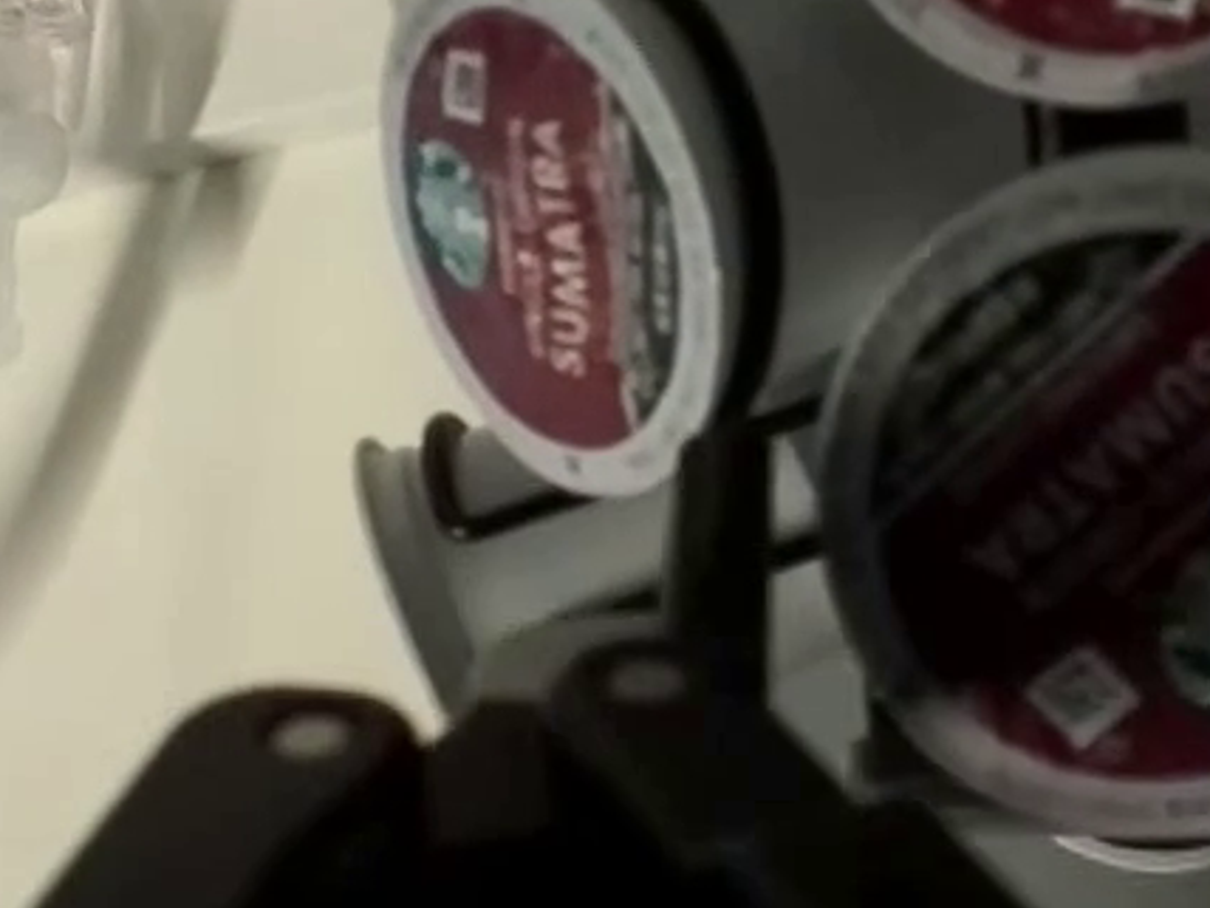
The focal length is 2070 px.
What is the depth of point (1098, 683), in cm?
14.9
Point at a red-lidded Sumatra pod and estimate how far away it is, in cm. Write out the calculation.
Pixel: (1157, 470)
Edges: (1170, 148), (1170, 835)
Apparent size = 835 - 148 = 687 px
Physical size ≈ 5.0 cm
Distance from the camera = focal length · physical size / apparent size = 2070 · 5.0 / 687 = 15.1 cm
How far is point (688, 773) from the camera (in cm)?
11.2
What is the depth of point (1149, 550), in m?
0.147
